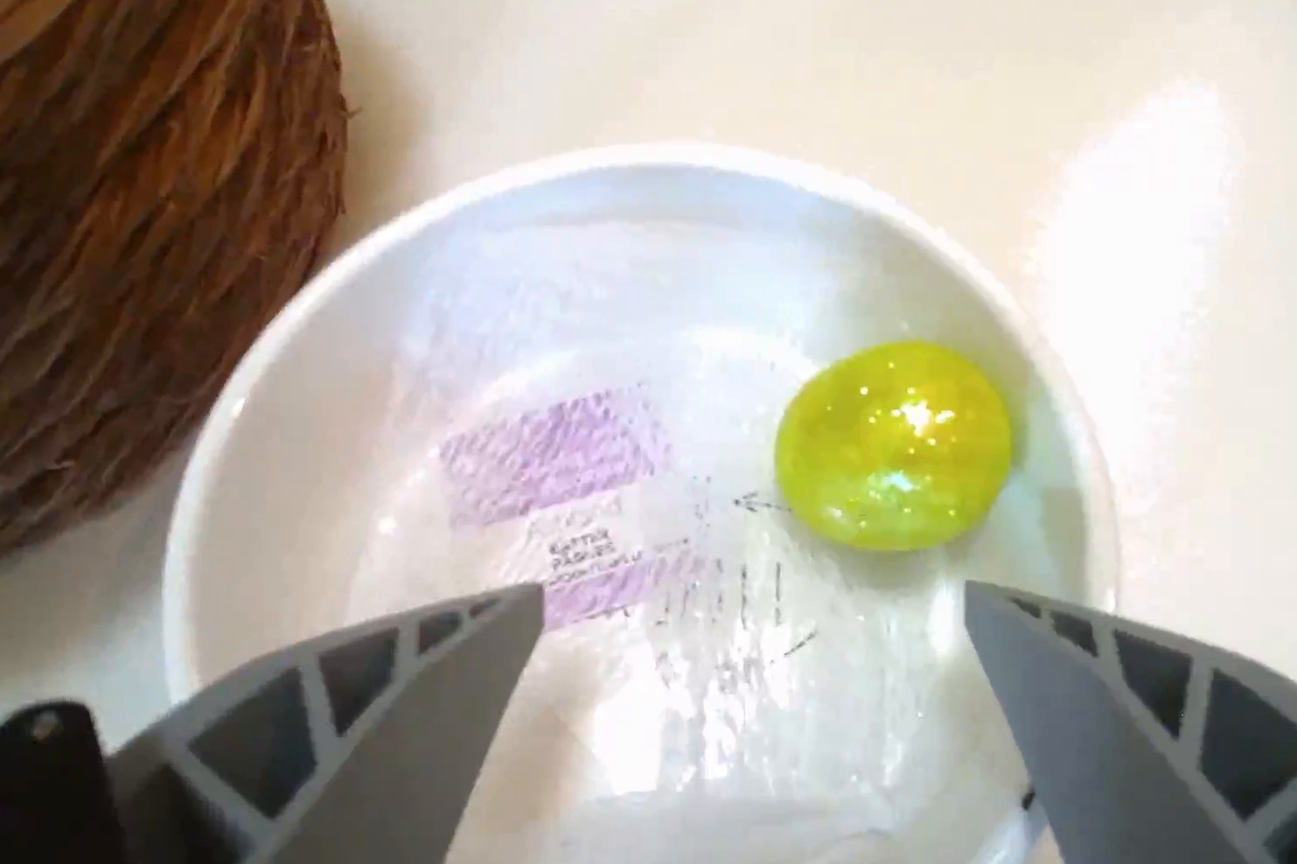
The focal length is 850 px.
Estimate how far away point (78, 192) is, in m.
0.123
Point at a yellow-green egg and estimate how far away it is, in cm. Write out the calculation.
Pixel: (889, 448)
Opposite edges: (775, 446), (1015, 446)
Span in pixels = 1015 - 775 = 240 px
Physical span: about 4.0 cm
Depth = focal length * physical span / span in pixels = 850 * 4.0 / 240 = 14.2 cm
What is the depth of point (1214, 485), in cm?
18.1
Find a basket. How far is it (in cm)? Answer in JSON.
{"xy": [14, 187], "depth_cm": 11.1}
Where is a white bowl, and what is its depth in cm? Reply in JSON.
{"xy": [282, 381], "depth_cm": 13.6}
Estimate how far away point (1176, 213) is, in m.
0.222
